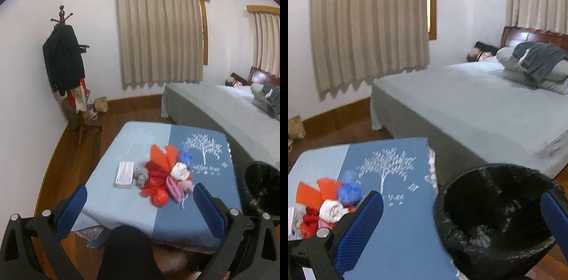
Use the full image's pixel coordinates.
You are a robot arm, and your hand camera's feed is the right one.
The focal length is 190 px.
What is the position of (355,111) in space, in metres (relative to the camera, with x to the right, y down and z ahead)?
(-0.967, -0.364, 2.386)

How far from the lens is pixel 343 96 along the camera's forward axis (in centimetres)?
225.0

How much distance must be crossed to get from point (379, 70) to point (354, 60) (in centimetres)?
37.7

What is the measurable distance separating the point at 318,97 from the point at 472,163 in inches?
83.24

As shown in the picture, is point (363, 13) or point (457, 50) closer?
point (363, 13)

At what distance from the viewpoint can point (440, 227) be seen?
40.1cm

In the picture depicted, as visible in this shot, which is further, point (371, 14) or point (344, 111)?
point (344, 111)

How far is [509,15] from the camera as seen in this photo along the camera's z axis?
2254 mm

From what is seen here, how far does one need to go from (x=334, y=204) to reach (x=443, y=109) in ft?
2.774

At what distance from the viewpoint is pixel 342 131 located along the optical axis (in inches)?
82.32

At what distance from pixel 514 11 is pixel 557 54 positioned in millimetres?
1507

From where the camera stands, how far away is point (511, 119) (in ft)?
3.062

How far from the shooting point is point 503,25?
8.121 ft

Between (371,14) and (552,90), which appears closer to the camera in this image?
(552,90)

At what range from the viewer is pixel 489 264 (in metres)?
0.309

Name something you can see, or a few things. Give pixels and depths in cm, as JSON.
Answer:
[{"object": "black-lined trash bin", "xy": [493, 216], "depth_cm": 55.7}, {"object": "large bed", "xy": [493, 117], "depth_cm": 97.5}]

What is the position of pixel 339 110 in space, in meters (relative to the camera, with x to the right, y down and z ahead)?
(-1.152, -0.374, 2.272)

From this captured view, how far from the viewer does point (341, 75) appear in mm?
2069
